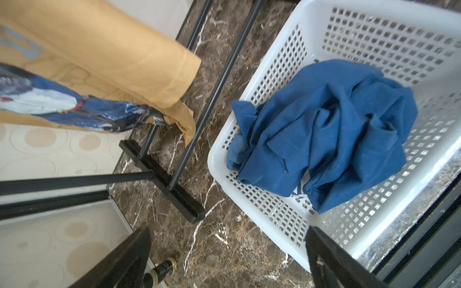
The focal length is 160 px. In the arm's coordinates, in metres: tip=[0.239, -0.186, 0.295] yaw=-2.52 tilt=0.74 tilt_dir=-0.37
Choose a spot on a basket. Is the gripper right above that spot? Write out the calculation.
Basket: pixel (399, 36)
Spot straight below the gripper: (281, 190)
Error right in the image ≈ 0.168 m
Error up in the image ≈ 0.208 m
Image right, in the arm's axes = (cos(yaw), sin(yaw)) = (cos(-2.52), sin(-2.52)) = (-0.813, -0.582)
Image up, in the arm's axes = (-sin(yaw), cos(yaw)) = (0.582, -0.813)
Move = error right × image right + error up × image up = 0.168 × (-0.813, -0.582) + 0.208 × (0.582, -0.813) = (-0.016, -0.267) m
Goal = tip + move = (0.239, -0.186) + (-0.016, -0.267) = (0.223, -0.453) m
Distance to move = √((-0.016)² + (-0.267)²) = 0.267 m
Lined up (within 0.02 m)? 0.267 ≥ 0.02, so no
